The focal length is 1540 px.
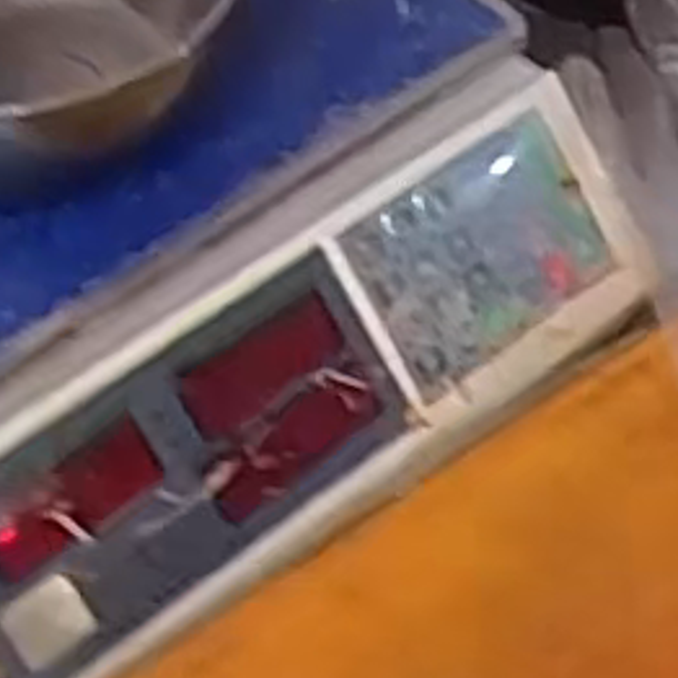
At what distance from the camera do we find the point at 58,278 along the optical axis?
1.776ft

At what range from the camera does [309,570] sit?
540 mm

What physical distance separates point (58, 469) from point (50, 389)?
2.8cm

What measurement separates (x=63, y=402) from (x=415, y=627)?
0.470ft

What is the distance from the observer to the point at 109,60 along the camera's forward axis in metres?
0.606

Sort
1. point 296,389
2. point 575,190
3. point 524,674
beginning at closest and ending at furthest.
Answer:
point 524,674, point 296,389, point 575,190

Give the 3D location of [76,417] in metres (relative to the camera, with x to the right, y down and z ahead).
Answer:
(-0.090, 0.027, 0.527)

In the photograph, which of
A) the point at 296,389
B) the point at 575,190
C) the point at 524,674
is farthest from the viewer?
the point at 575,190

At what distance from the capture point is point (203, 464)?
55.1cm

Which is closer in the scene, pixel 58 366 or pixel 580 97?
pixel 58 366

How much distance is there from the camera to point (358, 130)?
1.942 feet

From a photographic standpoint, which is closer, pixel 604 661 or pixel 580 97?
pixel 604 661

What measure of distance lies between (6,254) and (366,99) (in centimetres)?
15.2

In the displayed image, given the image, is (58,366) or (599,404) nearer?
(58,366)

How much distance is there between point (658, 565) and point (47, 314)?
23.4 centimetres

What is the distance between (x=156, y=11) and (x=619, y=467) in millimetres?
257

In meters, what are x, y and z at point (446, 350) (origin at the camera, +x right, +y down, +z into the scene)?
(0.042, 0.005, 0.609)

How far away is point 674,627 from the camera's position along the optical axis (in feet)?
1.755

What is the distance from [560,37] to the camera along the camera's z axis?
809mm

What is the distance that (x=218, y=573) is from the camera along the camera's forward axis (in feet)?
1.793

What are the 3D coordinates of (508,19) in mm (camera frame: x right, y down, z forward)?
(69, -130, 634)

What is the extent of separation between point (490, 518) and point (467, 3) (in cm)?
21.8

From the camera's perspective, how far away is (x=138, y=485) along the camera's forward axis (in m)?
0.539
